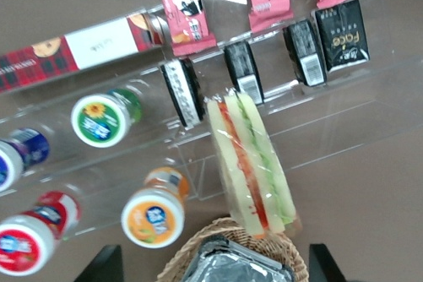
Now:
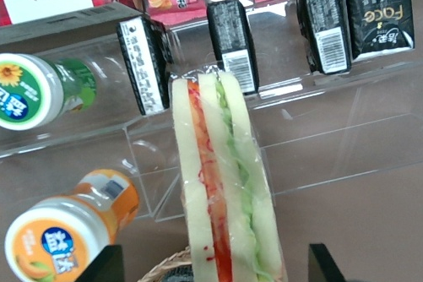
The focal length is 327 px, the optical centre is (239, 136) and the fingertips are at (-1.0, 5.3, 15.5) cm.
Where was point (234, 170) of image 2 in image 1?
[259, 159]
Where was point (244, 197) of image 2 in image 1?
[268, 175]
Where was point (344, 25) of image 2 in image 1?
[319, 48]
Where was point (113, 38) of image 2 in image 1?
[150, 70]
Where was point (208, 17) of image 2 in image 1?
[225, 54]
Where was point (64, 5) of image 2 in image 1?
[116, 52]
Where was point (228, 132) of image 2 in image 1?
[251, 135]
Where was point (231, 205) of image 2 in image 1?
[260, 181]
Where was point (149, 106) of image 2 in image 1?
[189, 120]
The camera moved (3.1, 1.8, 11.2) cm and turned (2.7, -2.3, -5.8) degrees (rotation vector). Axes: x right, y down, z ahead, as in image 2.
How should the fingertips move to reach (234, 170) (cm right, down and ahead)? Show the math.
Match in image 1: (259, 159)
Lens distortion: small
With the camera's turn undone = (259, 159) rotated by (-2.7, 2.3, 5.8) degrees = (269, 177)
Shift in x = 269 - 234 = 35 px
Pixels from centre = 269 - 239 = 30 px
Depth = (focal length · move right - pixels from centre · move ahead) / shift = (327 · 3.1 - 30 · 11.2) / 35 = (1013.7 - 336) / 35 = 677.7 / 35 = 19.4 cm
Right of the camera = (x - centre x) · depth / focal length = (234 - 239) · 19.4 / 327 = -0.3 cm
Down from the camera = (y - centre y) · depth / focal length = (170 - 136) · 19.4 / 327 = 2.0 cm
Offset = (right, down, depth) - fingertips = (-0.3, 2.0, 19.4) - (-1.0, 5.3, 15.5) = (0.7, -3.3, 3.9) cm
Between the fingers? no
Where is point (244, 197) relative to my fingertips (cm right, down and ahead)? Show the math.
Match in image 1: (268, 175)
Lens distortion: small
With the camera's turn undone = (268, 175) rotated by (-2.7, 2.3, 5.8) degrees = (277, 194)
Shift in x = 277 - 244 = 33 px
Pixels from centre = 277 - 239 = 38 px
Depth = (focal length · move right - pixels from centre · move ahead) / shift = (327 · 3.1 - 38 · 11.2) / 33 = (1013.7 - 425.6) / 33 = 588.1 / 33 = 17.8 cm
Right of the camera = (x - centre x) · depth / focal length = (244 - 239) · 17.8 / 327 = 0.3 cm
Down from the camera = (y - centre y) · depth / focal length = (197 - 136) · 17.8 / 327 = 3.3 cm
Offset = (right, down, depth) - fingertips = (0.3, 3.3, 17.8) - (-1.0, 5.3, 15.5) = (1.3, -2.0, 2.3) cm
Between the fingers? no
